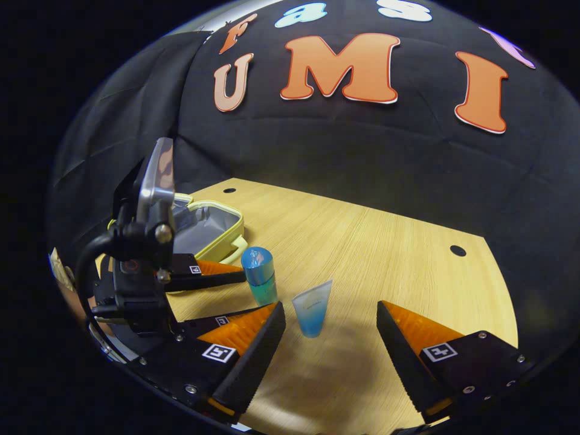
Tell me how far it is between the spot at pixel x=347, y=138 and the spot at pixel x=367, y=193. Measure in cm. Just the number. 21.0
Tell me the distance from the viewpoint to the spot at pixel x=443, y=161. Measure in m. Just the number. 0.374
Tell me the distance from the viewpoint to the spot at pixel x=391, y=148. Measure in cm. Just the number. 45.0
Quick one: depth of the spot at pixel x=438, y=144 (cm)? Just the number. 35.8
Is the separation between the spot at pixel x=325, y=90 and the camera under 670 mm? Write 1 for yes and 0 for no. 1
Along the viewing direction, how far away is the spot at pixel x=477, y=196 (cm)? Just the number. 35.0
